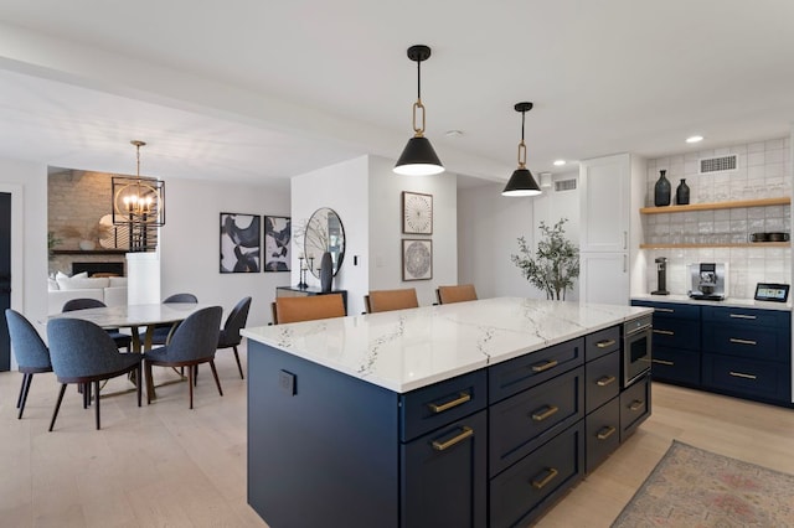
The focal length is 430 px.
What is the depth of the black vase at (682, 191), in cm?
439.5
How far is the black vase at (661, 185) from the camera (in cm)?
449.2
